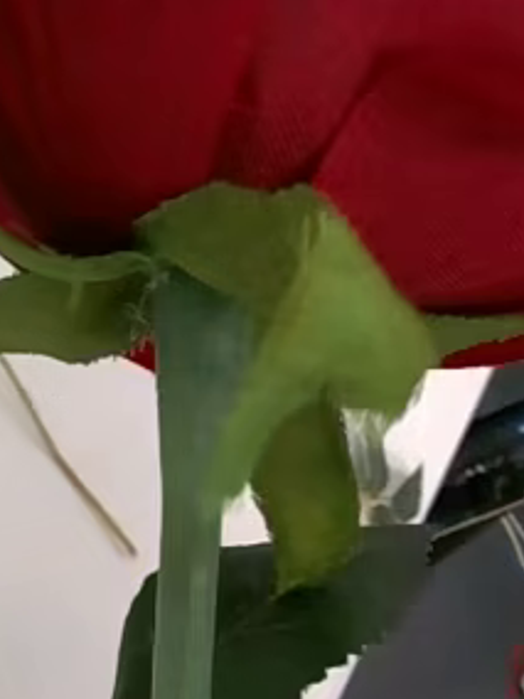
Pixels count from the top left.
| nearer item, the spot at pixel <429, 491> vs the spot at pixel <104, 643> | The spot at pixel <104, 643> |
| nearer item, the spot at pixel <239, 641> vs the spot at pixel <382, 675> | The spot at pixel <239, 641> |
| nearer item, the spot at pixel <185, 687> vs the spot at pixel <232, 665> | The spot at pixel <185, 687> |
| measured depth of the spot at pixel <485, 628> | 268.9 cm |
| the spot at pixel <382, 675>–the spot at pixel <239, 641> distance | 214.6 cm |
